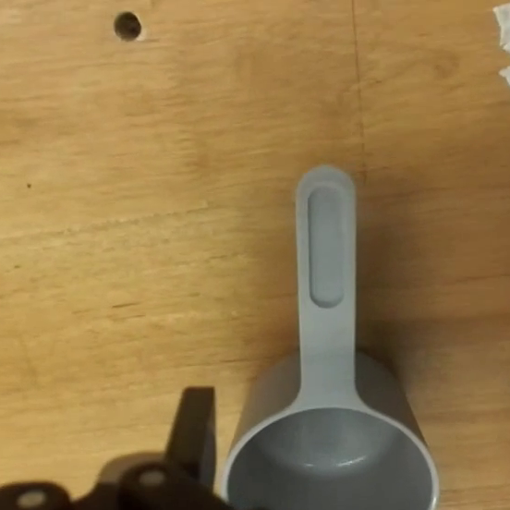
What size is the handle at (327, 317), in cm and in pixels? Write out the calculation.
Physical size ≈ 8.1 cm
Endpoints: (325, 166), (329, 402)
Size in pixels = √((329 - 325)² + (402 - 166)²) = 236 px
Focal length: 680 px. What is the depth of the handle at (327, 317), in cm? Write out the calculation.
Depth = focal length · physical size / size in pixels = 680 · 8.1 / 236 = 23.3 cm
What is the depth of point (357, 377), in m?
0.26
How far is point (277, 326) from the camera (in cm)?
30.2
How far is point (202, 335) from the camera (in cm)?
30.6
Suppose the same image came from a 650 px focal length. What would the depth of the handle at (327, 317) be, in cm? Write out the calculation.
Depth = focal length · physical size / size in pixels = 650 · 8.1 / 236 = 22.3 cm
